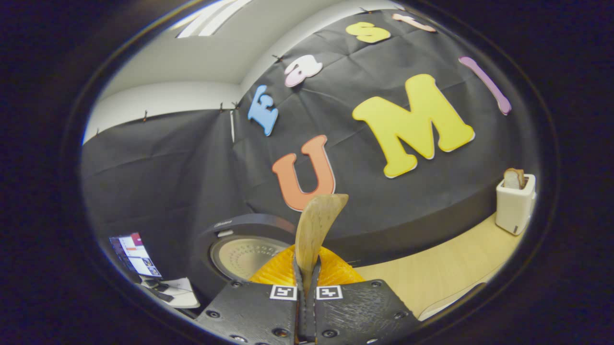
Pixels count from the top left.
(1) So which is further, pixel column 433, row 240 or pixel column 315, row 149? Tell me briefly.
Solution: I'd go with pixel column 315, row 149.
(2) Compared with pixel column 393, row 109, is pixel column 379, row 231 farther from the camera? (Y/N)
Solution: Y.
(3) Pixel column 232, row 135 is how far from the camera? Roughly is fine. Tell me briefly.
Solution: Close to 105 cm.
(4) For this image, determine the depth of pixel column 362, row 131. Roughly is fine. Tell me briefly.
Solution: Maybe 51 cm.
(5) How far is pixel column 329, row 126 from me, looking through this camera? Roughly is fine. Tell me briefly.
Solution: Maybe 59 cm.
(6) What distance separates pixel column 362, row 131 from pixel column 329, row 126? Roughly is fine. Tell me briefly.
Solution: They're about 14 cm apart.
